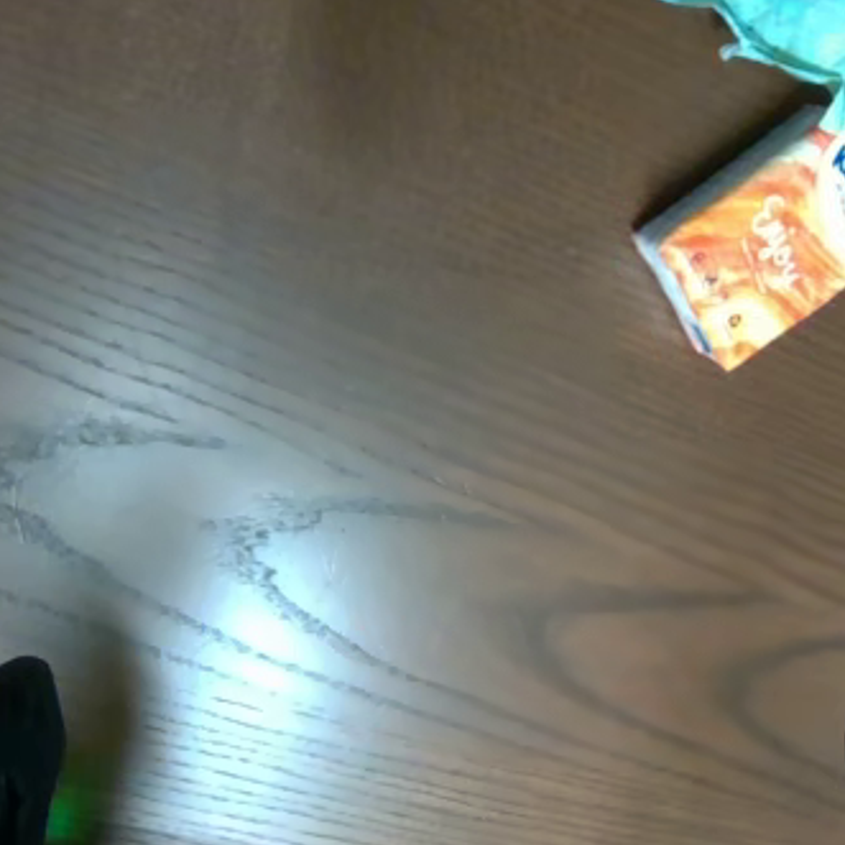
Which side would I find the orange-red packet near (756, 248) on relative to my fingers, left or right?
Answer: Right
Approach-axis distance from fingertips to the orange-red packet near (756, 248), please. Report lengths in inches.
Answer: 7.3 in
